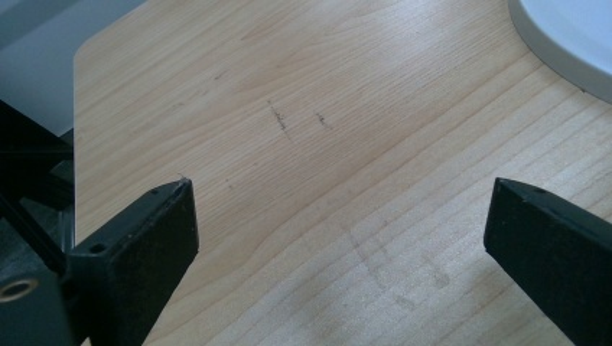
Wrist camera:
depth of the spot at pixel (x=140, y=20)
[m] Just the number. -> 0.332
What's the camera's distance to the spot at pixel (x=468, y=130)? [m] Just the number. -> 0.149
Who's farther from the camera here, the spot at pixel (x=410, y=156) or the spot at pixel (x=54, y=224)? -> spot at pixel (x=54, y=224)
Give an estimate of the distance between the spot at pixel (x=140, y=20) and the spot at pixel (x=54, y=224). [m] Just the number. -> 1.139
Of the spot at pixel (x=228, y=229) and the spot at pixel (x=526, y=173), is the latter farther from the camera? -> no
